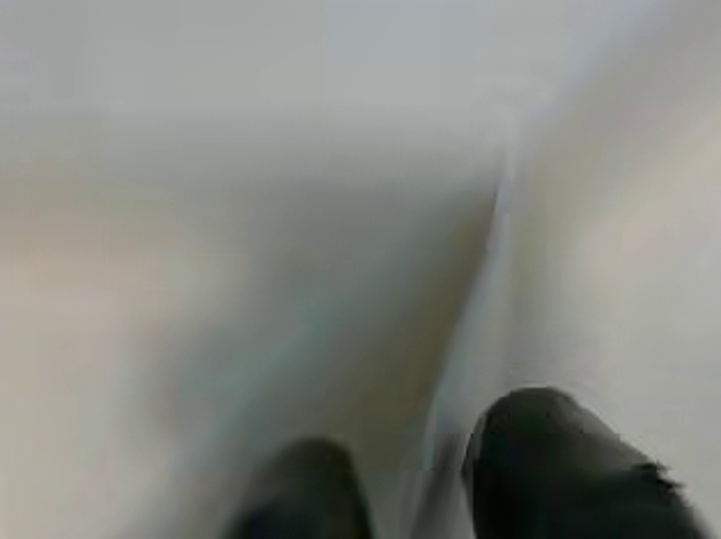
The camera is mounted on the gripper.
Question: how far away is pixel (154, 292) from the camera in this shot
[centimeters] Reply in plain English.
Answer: Looks like 12.8 centimeters.

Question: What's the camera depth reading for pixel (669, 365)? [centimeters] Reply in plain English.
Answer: I'd estimate 11.8 centimeters.

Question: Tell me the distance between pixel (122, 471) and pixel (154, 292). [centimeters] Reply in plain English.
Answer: That's roughly 2.5 centimeters.

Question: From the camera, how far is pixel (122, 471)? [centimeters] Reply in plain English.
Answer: The camera is 12.0 centimeters from pixel (122, 471).

